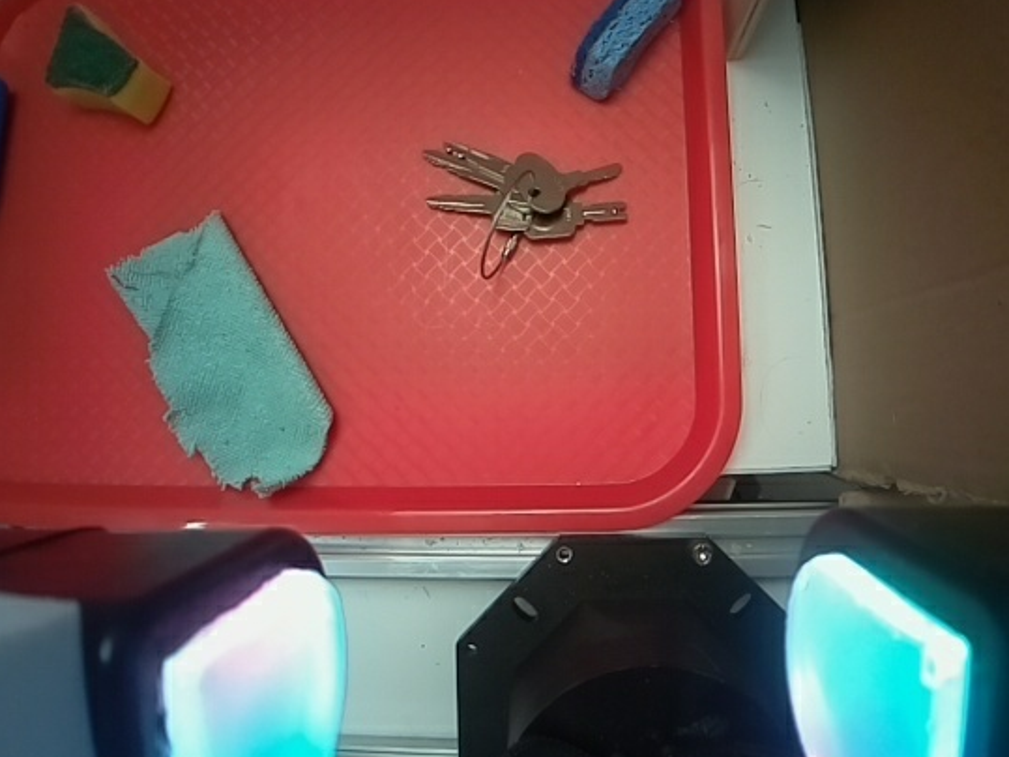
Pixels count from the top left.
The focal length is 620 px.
Along whichever side is longest, how long is the light blue-green cloth? Tell me briefly.
Estimated 0.129 m.
The red tray — depth? Tell me briefly.
Maybe 0.278 m.
need width of the light blue-green cloth
Tell me briefly.
About 0.066 m, judging by the image.
How much distance separates the camera from the small blue sponge? Answer in a sentence.
It's about 0.277 m away.
Guess how far the light blue-green cloth is from the lens. Tell me briefly.
Close to 0.280 m.
